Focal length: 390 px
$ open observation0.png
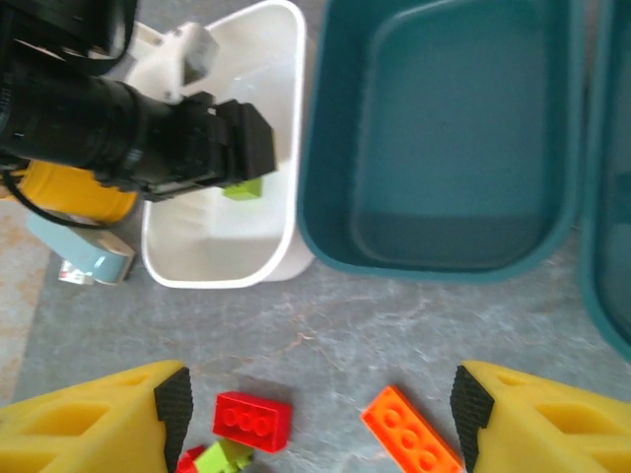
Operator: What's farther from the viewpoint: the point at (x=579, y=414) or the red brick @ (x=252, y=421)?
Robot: The red brick @ (x=252, y=421).
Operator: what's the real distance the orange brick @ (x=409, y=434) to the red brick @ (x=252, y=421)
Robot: ~0.123m.
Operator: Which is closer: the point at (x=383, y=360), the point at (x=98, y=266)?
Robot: The point at (x=383, y=360).
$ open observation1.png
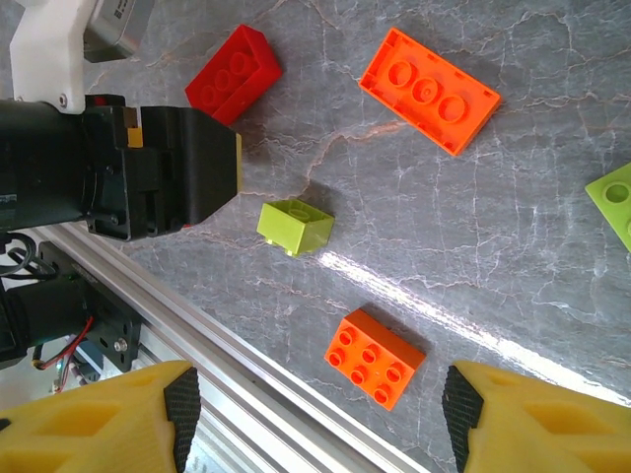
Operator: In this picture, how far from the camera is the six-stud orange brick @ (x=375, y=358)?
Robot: ~0.207m.
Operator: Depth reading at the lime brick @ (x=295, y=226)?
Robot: ~0.213m.
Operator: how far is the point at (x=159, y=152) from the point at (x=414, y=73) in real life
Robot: ~0.127m.
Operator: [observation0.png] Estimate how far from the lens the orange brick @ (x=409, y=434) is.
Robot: ~0.254m.
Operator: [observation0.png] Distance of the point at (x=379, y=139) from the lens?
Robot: ~0.317m.
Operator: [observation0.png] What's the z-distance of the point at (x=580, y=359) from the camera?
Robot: ~0.224m.
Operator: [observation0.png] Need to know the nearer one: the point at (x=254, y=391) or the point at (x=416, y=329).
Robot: The point at (x=416, y=329).
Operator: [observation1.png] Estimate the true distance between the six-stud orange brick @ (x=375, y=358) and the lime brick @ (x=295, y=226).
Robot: ~0.084m.
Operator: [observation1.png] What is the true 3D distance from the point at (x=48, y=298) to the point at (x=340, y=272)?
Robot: ~0.314m.
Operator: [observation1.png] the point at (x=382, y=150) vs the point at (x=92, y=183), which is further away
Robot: The point at (x=382, y=150).
